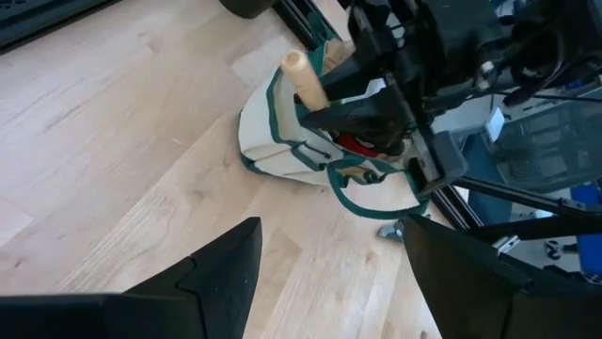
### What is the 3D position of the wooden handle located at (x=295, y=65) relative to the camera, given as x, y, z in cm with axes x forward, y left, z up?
22.1, 0.6, 7.8

